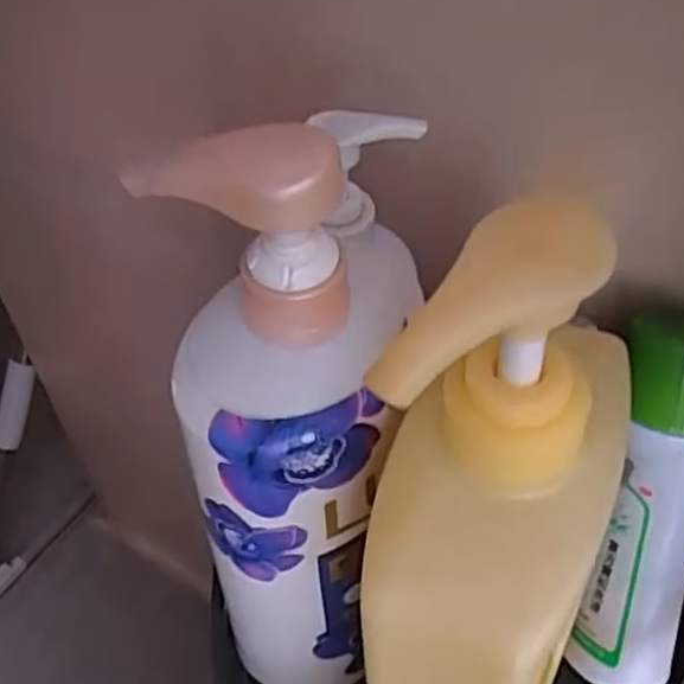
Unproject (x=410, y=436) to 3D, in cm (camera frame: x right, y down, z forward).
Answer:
(1.8, 2.5, 22.6)

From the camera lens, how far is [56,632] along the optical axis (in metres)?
1.032

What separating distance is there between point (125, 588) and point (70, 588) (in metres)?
0.069

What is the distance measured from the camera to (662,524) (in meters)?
0.348

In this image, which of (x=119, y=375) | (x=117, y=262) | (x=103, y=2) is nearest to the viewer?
(x=103, y=2)

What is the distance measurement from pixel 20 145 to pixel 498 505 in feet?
1.969

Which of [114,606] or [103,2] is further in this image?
[114,606]

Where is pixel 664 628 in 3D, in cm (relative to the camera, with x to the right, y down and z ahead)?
(13.3, 11.9, 36.3)

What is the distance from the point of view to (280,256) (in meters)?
0.238

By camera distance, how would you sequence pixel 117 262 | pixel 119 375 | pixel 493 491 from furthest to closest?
pixel 119 375, pixel 117 262, pixel 493 491

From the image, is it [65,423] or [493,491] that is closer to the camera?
[493,491]

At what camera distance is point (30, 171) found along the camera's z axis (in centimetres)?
71.6

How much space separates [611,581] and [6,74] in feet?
1.732

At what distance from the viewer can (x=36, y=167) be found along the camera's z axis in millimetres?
707

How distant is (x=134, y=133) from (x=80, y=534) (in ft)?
2.138

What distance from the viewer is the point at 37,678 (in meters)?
1.000

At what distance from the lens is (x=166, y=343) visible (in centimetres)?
84.5

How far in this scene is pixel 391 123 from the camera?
31.3cm

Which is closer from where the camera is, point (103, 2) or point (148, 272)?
point (103, 2)

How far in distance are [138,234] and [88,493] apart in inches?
19.77

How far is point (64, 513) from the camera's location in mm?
1076

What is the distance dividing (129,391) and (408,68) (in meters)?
0.612

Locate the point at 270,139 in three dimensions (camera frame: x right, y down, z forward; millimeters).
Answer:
(-19, -54, 227)
